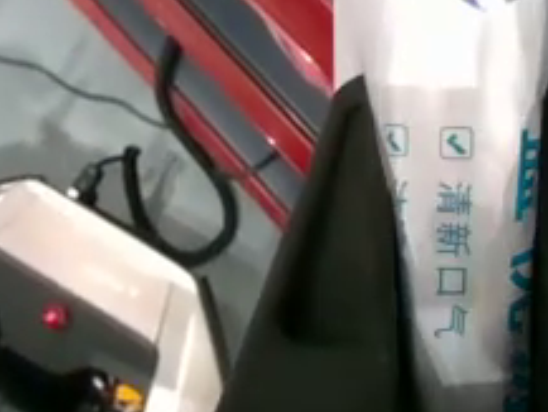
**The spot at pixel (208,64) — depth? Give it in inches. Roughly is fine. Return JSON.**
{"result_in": 30}

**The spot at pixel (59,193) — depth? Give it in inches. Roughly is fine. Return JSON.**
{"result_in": 42}

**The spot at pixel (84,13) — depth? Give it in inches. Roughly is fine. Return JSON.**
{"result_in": 47}

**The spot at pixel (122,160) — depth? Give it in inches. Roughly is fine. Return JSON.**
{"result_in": 50}

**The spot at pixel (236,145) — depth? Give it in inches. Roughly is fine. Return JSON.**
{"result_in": 44}

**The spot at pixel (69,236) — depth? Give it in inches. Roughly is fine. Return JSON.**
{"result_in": 42}

